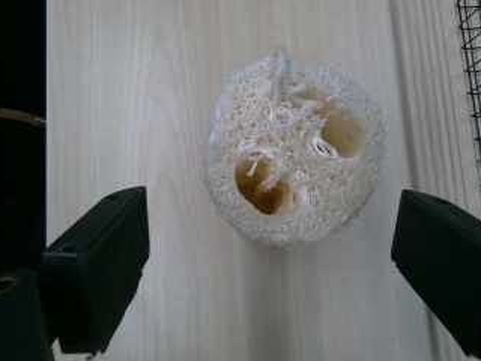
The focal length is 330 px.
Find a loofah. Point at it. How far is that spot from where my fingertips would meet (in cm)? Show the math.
Where the fingertips would meet: at (264, 199), depth ≈ 11.2 cm
Loofah: at (293, 151), depth ≈ 10.6 cm
Forward = object depth - fingertip depth = 10.6 - 11.2 = -0.6 cm
Right of the fingertips ≈ 0.9 cm
Down from the fingertips ≈ -1.6 cm
Total distance = sqrt(forward^2 + right^2 + down^2) = sqrt((-0.6)^2 + 0.9^2 + (-1.6)^2) = 1.9 cm
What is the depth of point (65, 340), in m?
0.066
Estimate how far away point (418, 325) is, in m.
0.171
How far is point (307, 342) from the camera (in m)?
0.173
